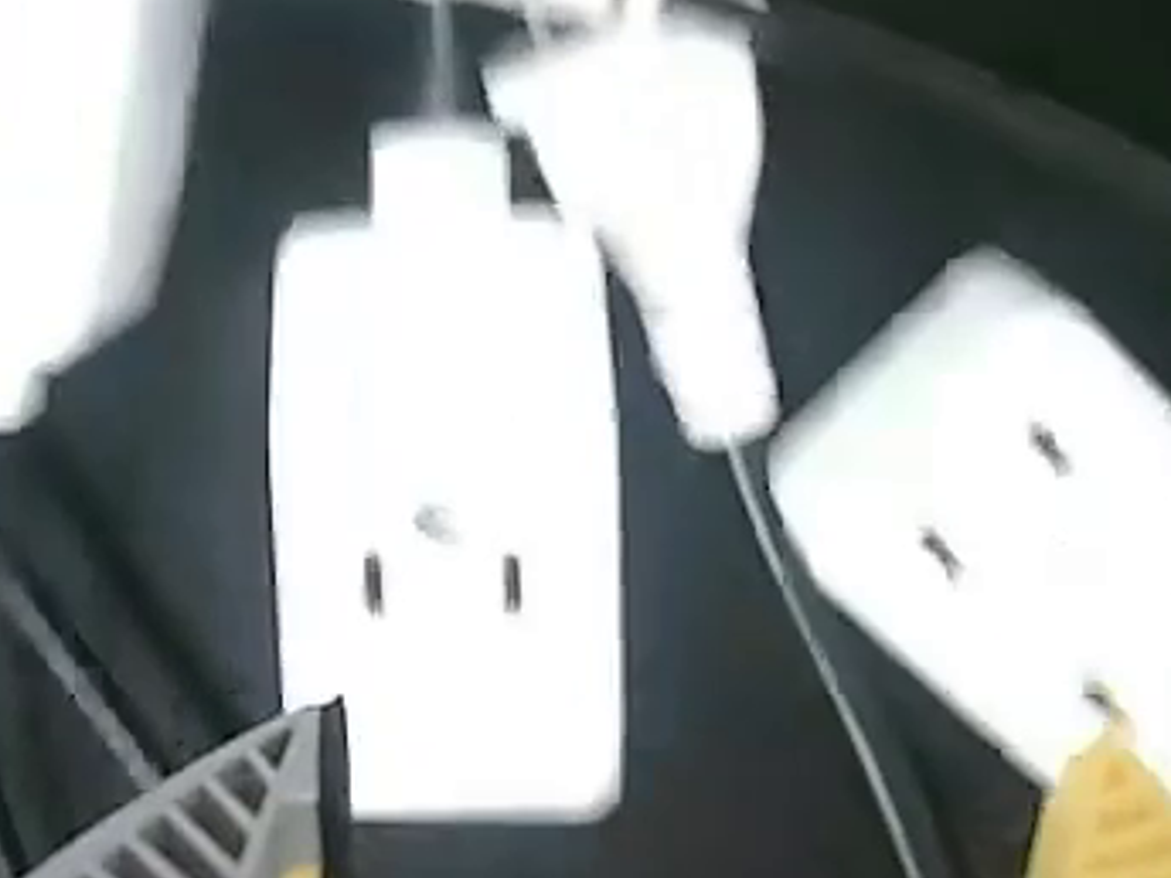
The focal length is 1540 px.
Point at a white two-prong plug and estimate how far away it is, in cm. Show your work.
Pixel: (682, 161)
Endpoints: (606, 24), (724, 450)
Size in pixels = √((724 - 606)² + (450 - 24)²) = 442 px
Actual size ≈ 3.9 cm
Depth = focal length · actual size / size in pixels = 1540 · 3.9 / 442 = 13.6 cm
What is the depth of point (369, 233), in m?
0.131
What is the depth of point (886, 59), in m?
0.135
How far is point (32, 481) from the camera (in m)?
0.151
